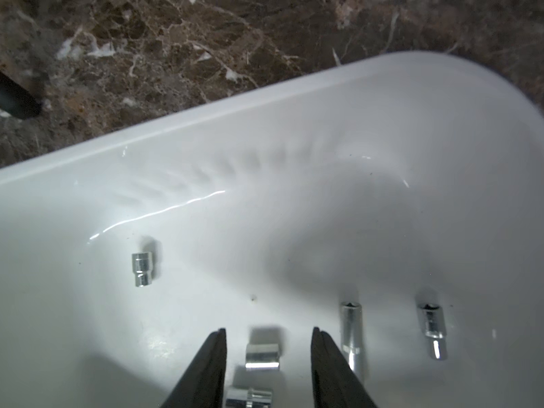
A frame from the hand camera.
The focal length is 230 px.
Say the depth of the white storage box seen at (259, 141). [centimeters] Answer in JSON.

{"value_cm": 11.1}

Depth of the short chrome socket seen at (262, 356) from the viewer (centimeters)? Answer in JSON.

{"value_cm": 13.5}

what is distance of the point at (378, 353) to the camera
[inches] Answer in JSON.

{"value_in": 5.2}

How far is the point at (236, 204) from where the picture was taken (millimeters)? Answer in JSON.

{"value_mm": 140}

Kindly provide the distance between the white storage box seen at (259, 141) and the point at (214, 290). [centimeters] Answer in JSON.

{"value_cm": 8.7}

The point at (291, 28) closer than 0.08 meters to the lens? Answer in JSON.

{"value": false}

